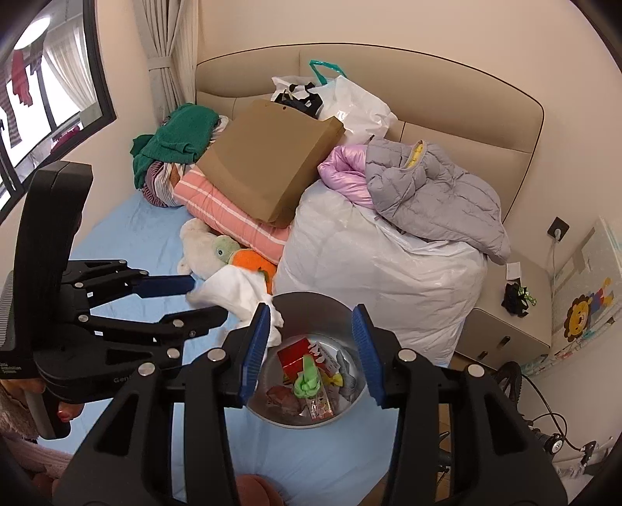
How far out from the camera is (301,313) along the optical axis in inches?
17.53

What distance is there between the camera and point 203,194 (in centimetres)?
74.9

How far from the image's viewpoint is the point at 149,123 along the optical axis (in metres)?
1.036

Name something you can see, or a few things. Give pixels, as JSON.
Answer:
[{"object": "tissue", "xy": [241, 292]}]

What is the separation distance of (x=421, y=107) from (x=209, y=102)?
3.800 feet

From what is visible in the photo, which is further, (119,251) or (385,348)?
(119,251)

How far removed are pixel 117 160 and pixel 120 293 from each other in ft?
4.625

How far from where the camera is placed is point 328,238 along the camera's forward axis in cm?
47.4

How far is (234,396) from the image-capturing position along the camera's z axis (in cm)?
6.4

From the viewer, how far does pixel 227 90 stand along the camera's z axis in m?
0.996

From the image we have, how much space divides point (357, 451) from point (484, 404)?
1.818 feet

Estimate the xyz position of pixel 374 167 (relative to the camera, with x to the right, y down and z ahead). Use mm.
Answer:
(130, -169, 454)

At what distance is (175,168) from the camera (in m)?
0.911

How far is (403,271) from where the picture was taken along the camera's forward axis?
0.402 meters

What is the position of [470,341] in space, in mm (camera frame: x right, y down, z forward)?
(636, 363, 743)

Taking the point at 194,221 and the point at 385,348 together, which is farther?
the point at 194,221

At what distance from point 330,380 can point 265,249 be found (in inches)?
14.89

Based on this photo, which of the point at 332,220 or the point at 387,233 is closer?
the point at 387,233
